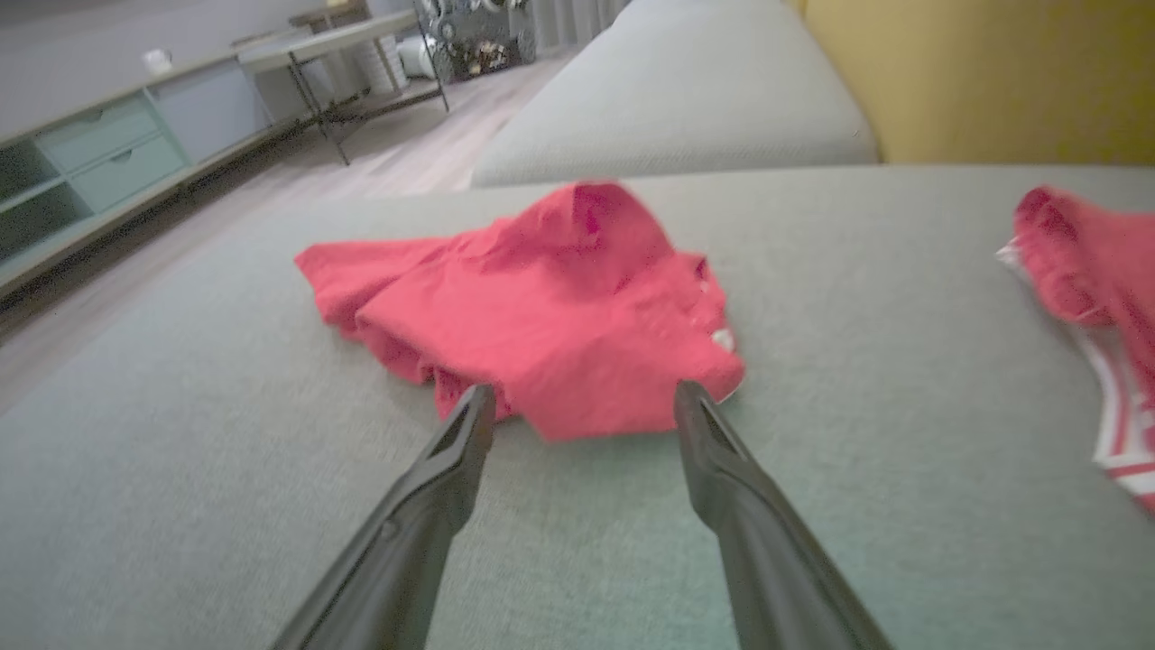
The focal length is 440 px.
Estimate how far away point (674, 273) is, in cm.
22.2
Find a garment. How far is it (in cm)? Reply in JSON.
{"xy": [541, 308], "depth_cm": 20.2}
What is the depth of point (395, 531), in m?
0.069
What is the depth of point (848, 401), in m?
0.197
